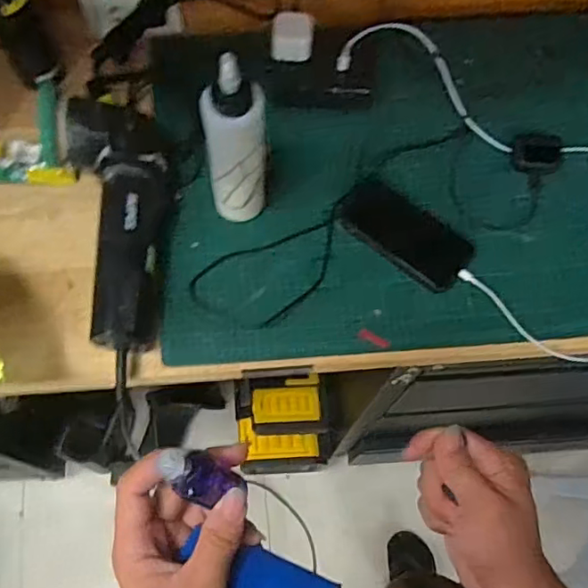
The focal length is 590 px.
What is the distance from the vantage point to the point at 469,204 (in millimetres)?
745

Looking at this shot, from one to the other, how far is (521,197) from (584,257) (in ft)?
0.34

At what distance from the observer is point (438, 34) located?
2.826ft

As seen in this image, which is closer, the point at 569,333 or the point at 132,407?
the point at 569,333

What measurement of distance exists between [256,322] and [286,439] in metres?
0.69

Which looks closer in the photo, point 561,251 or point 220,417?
point 561,251

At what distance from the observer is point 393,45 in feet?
2.50

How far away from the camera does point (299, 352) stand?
67.3 centimetres

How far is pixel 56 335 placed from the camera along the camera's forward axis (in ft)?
2.18

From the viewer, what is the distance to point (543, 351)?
686 mm

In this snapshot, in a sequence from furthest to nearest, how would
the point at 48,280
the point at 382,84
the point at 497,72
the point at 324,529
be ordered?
the point at 324,529, the point at 497,72, the point at 382,84, the point at 48,280

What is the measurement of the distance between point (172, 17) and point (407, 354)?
54.3 cm

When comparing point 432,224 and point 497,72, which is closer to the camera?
point 432,224

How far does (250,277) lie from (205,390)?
2.446 ft

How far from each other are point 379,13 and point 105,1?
0.35 metres

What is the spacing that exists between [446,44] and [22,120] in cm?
55.8

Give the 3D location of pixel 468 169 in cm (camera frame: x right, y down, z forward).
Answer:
(20.8, -14.1, 75.7)

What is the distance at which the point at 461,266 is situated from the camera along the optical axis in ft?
2.32

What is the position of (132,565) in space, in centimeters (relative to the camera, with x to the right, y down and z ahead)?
(-9.4, 15.6, 31.2)

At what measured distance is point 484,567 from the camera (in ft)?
1.25

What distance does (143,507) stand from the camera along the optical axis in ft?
1.06

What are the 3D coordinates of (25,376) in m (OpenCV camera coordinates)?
(-0.303, 0.094, 0.641)

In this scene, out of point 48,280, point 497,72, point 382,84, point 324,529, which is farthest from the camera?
point 324,529
